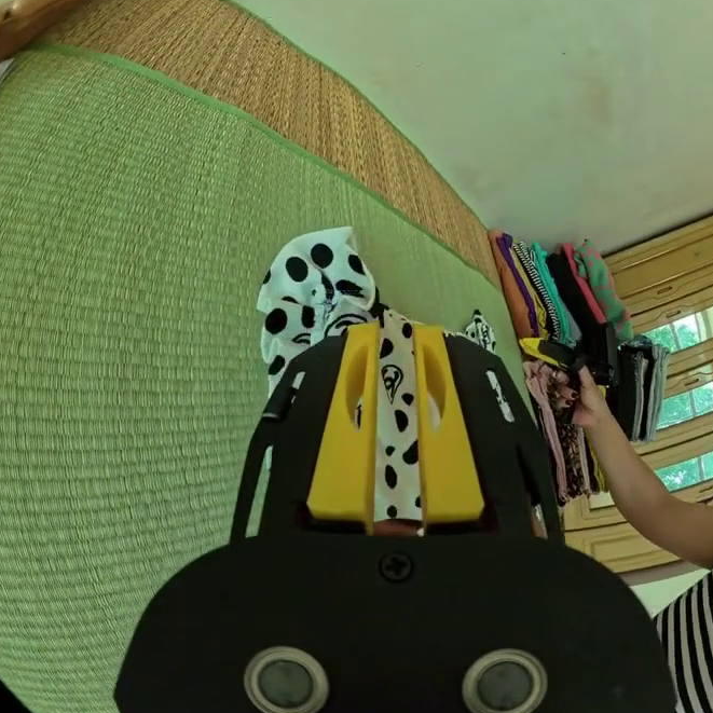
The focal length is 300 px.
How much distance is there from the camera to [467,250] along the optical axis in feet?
2.200

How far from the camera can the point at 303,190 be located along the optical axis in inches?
11.61

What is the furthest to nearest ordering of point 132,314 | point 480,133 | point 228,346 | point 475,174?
point 475,174 → point 480,133 → point 228,346 → point 132,314

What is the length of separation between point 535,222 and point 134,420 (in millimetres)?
1252

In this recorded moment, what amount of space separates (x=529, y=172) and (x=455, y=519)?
964mm

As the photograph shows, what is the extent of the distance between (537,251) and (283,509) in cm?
104.7

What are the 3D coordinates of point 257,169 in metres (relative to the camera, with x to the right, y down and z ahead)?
(-0.100, -0.174, 0.251)

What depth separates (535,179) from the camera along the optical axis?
71.8cm

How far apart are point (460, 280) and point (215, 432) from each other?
527mm

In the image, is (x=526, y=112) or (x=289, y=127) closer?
(x=289, y=127)

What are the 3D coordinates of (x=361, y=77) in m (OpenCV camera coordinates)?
(-0.009, -0.518, 0.421)

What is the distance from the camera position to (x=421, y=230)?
49.3 centimetres

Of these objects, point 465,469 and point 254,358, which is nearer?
point 465,469

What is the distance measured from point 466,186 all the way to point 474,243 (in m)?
0.177

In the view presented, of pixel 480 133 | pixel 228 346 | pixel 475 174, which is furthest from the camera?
pixel 475 174

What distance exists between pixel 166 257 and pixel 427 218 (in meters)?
0.480

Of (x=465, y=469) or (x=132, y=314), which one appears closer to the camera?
(x=465, y=469)

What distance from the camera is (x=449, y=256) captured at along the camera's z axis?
564 mm

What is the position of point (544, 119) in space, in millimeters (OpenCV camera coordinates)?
(433, -571, 496)

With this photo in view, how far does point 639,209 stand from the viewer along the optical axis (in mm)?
848

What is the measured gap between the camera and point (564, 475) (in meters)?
0.727

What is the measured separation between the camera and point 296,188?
28.8 cm

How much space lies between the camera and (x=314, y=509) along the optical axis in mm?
66
